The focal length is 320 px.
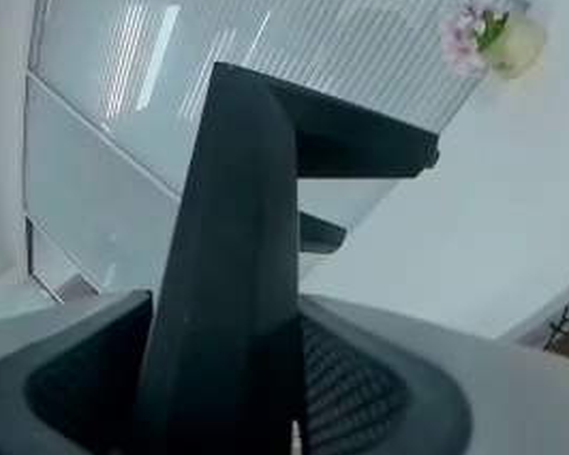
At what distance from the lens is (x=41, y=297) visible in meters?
2.318

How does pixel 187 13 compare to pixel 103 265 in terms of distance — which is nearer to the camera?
pixel 187 13

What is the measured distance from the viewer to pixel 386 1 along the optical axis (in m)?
0.642

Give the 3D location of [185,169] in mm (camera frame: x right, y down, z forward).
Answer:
(-341, -193, 1070)

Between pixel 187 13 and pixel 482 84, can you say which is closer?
pixel 482 84

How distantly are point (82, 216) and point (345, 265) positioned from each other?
4.216 feet

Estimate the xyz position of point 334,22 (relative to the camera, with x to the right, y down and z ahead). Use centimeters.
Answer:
(14.4, -49.1, 69.9)

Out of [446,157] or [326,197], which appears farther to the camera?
[326,197]

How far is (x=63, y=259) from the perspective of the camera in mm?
1770

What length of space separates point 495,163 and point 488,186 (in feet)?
0.211

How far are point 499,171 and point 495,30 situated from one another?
0.379 metres

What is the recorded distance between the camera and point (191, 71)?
869mm

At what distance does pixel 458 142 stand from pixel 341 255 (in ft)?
1.506

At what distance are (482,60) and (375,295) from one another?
0.754 meters

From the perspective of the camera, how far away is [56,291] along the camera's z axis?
227.0cm

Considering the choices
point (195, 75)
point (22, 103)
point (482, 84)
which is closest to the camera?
point (482, 84)

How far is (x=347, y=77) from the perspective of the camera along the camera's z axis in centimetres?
76.7

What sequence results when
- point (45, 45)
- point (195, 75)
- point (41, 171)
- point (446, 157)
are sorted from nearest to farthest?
point (446, 157) < point (195, 75) < point (45, 45) < point (41, 171)

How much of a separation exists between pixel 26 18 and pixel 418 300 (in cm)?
183.7

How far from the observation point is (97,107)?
1057mm

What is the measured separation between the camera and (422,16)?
64.1 centimetres

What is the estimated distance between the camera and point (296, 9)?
0.702 m

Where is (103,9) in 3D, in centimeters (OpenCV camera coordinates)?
(-61.1, -74.1, 82.7)
